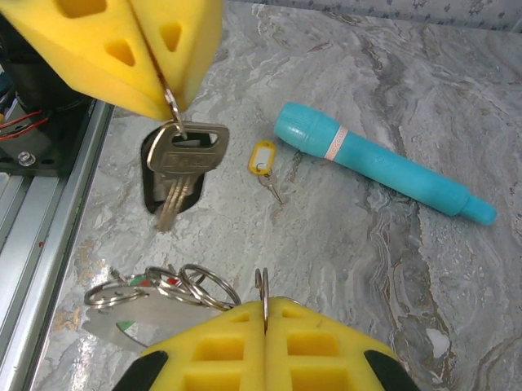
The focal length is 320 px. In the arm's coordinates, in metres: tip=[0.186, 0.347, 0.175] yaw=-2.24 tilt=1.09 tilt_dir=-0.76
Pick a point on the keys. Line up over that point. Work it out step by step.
Keys: at (183, 159)
Where the gripper would land: (228, 382)
Gap right in the picture: about -0.028 m
Gap up in the picture: about 0.038 m
Picture right, in the arm's axes = (cos(yaw), sin(yaw)) = (cos(-2.24), sin(-2.24)) = (-0.620, -0.784)
Picture up, in the arm's axes = (-sin(yaw), cos(yaw)) = (0.784, -0.620)
Move = gap right * picture right + gap up * picture up = -0.028 * (-0.620, -0.784) + 0.038 * (0.784, -0.620) = (0.047, -0.002) m
Target = tip + move = (0.186, 0.347) + (0.047, -0.002) = (0.233, 0.345) m
Distance to move = sqrt(0.047^2 + (-0.002)^2) = 0.047 m
Lined up before the move (within 0.02 m)? 0.047 >= 0.02, so no
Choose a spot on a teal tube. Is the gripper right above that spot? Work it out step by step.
Teal tube: at (375, 163)
Where the gripper would land: (228, 382)
Gap right in the picture: about 0.133 m
Gap up in the picture: about 0.183 m
Picture right, in the arm's axes = (cos(yaw), sin(yaw)) = (cos(-2.24), sin(-2.24)) = (-0.620, -0.784)
Picture up, in the arm's axes = (-sin(yaw), cos(yaw)) = (0.784, -0.620)
Move = gap right * picture right + gap up * picture up = 0.133 * (-0.620, -0.784) + 0.183 * (0.784, -0.620) = (0.061, -0.218) m
Target = tip + move = (0.186, 0.347) + (0.061, -0.218) = (0.247, 0.129) m
Distance to move = sqrt(0.061^2 + (-0.218)^2) = 0.226 m
Lined up (within 0.02 m)? 0.226 >= 0.02, so no
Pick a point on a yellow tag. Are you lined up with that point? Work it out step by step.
Yellow tag: at (261, 157)
Where the gripper would land: (228, 382)
Gap right in the picture: about 0.024 m
Gap up in the picture: about 0.201 m
Picture right, in the arm's axes = (cos(yaw), sin(yaw)) = (cos(-2.24), sin(-2.24)) = (-0.620, -0.784)
Picture up, in the arm's axes = (-sin(yaw), cos(yaw)) = (0.784, -0.620)
Move = gap right * picture right + gap up * picture up = 0.024 * (-0.620, -0.784) + 0.201 * (0.784, -0.620) = (0.143, -0.143) m
Target = tip + move = (0.186, 0.347) + (0.143, -0.143) = (0.329, 0.204) m
Distance to move = sqrt(0.143^2 + (-0.143)^2) = 0.202 m
Lined up (within 0.02 m)? 0.202 >= 0.02, so no
